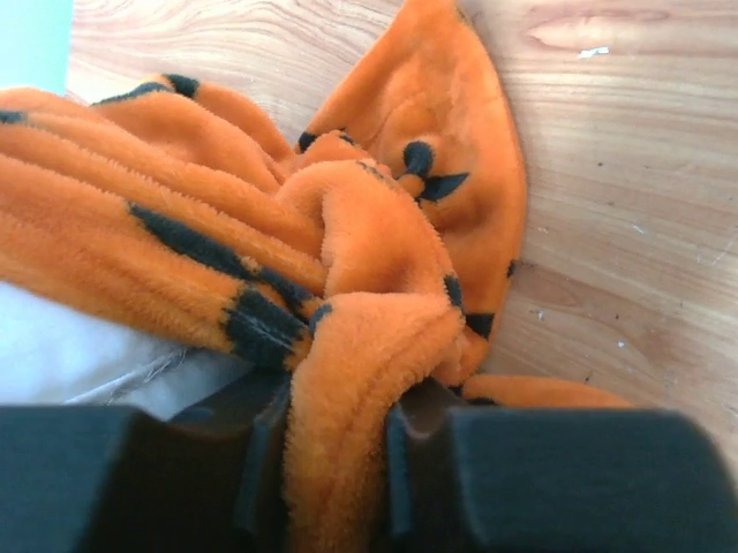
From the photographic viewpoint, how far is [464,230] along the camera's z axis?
19.1 cm

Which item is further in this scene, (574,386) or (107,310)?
(574,386)

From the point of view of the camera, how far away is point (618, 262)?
0.515 feet

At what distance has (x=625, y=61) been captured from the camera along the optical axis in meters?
0.154

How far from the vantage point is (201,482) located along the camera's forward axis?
0.151 feet

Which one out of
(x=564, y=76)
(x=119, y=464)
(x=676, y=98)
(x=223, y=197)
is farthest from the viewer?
(x=564, y=76)

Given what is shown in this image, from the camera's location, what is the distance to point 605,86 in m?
0.158

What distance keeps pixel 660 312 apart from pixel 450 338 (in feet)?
0.306

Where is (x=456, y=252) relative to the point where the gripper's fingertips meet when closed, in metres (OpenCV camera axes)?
(0.045, -0.028, 0.043)

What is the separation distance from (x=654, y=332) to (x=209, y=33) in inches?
13.02

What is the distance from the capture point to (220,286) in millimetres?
102

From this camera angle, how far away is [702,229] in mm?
141

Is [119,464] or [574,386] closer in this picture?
[119,464]

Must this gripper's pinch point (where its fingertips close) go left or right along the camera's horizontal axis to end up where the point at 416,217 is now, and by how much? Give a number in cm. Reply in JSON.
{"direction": "right", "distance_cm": 2.1}

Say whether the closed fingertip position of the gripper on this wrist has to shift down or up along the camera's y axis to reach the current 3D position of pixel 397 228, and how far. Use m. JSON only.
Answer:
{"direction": "up", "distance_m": 0.032}

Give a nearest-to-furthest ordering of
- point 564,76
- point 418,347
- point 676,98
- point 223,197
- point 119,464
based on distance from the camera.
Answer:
point 119,464 → point 418,347 → point 223,197 → point 676,98 → point 564,76

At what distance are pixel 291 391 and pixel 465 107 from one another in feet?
0.484

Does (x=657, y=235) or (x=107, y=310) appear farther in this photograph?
(x=657, y=235)

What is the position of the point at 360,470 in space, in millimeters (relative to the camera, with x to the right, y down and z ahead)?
(-1, 35, 80)

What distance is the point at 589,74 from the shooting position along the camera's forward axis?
0.161 m

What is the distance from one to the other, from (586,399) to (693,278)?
0.053m

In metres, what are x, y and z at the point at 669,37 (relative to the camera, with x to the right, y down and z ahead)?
(0.100, -0.078, 0.146)

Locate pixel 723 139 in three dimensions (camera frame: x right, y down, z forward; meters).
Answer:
(0.111, -0.041, 0.137)

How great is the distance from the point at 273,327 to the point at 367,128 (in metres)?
0.143

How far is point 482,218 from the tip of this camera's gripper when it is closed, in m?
0.078

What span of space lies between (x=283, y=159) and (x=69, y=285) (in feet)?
0.412

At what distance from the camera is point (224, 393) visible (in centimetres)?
8.7
